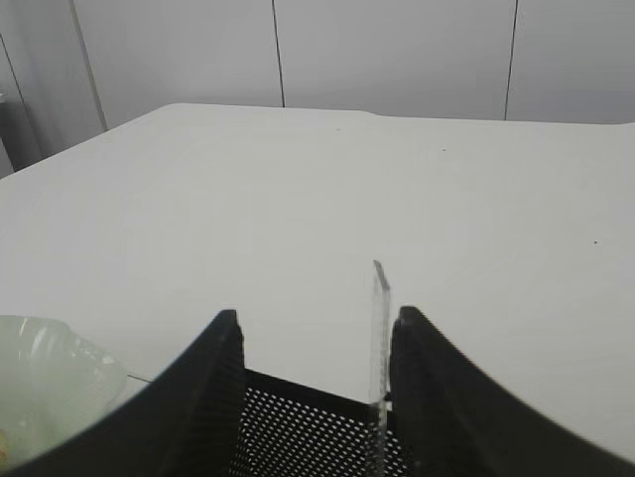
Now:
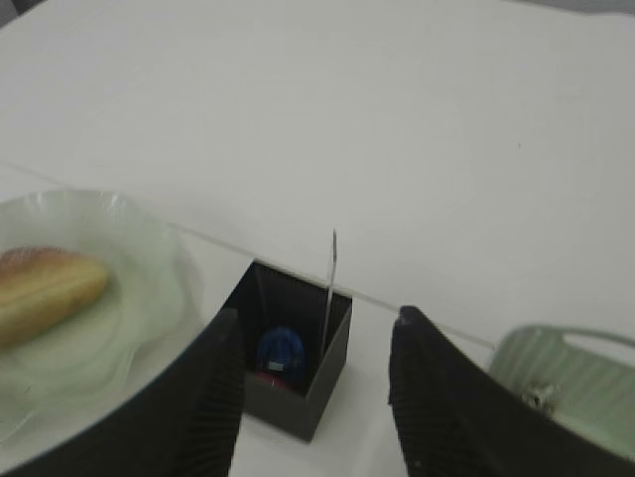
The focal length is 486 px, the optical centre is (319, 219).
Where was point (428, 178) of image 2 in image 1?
[485, 287]
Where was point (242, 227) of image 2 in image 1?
hidden
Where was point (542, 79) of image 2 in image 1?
[588, 182]
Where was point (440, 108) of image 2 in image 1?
[477, 217]
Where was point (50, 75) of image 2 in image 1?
[19, 226]
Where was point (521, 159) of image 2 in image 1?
[602, 257]
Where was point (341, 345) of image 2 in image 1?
out of view
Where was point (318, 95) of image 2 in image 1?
[328, 217]
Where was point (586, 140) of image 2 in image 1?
out of view
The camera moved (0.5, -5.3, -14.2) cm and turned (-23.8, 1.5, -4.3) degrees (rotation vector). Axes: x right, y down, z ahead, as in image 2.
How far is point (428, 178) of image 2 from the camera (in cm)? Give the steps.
Match in image 1: (485, 287)
Lens distortion: small
Corrected for the turn = (485, 287) rotated by (23.8, -1.5, 4.3) degrees = (477, 94)
Parallax in y = 94 − 178 = -84 px
Pixels from centre = 94 − 219 = -125 px
Depth = (focal length × move down − pixels from centre × move ahead) / parallax = (486 × (-5.3) − (-125) × (-14.2)) / (-84) = (-2575.8 − 1775) / (-84) = -4350.8 / (-84) = 51.8 cm
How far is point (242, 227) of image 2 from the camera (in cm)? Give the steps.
Match in image 1: hidden, so can't triangulate
Estimated depth ≈ 47.9 cm
